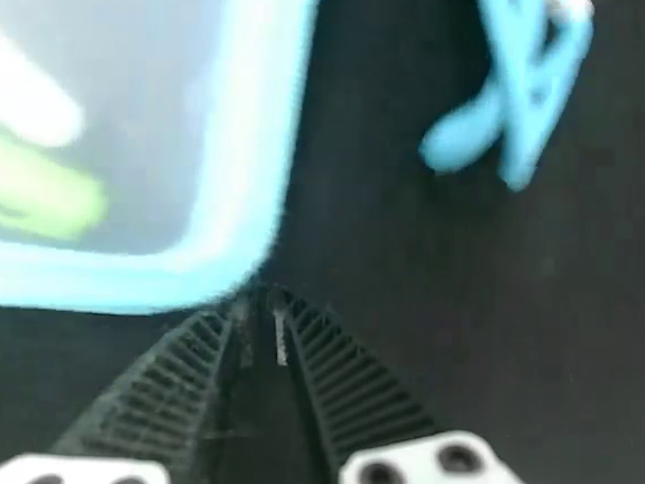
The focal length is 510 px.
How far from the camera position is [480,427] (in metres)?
0.171

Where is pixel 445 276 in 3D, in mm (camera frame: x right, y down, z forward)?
(38, 11, 159)

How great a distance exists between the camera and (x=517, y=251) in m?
0.168

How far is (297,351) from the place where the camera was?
10.8cm

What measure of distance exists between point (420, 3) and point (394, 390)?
0.106 meters

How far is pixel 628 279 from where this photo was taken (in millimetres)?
190

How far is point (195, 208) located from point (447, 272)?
8.0cm

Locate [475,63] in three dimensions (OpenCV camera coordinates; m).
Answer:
(0.045, -0.053, 0.153)

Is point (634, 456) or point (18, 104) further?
point (634, 456)

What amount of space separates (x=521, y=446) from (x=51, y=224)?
0.534 feet

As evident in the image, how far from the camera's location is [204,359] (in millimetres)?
102

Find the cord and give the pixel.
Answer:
(464, 140)

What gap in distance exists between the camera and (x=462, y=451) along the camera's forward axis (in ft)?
0.276

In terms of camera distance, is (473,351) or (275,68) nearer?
(275,68)

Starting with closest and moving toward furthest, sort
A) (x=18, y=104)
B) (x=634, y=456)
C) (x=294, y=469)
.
(x=18, y=104), (x=294, y=469), (x=634, y=456)

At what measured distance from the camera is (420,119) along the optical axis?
0.487 feet

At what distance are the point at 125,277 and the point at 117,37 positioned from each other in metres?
0.056

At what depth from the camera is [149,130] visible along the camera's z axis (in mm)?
119
